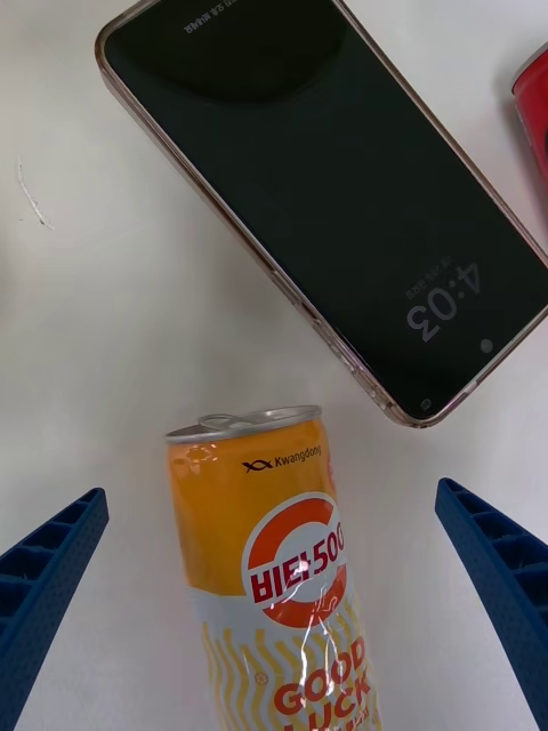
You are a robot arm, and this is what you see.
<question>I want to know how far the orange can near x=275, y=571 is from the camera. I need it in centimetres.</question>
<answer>12.1</answer>
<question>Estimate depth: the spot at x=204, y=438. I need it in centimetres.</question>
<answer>12.5</answer>
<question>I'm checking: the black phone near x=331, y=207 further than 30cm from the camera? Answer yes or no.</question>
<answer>No</answer>
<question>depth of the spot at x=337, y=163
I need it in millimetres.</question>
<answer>145</answer>
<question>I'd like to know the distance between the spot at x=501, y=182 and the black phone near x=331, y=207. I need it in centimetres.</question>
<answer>10.3</answer>
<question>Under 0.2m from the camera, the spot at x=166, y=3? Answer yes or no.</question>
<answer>Yes</answer>
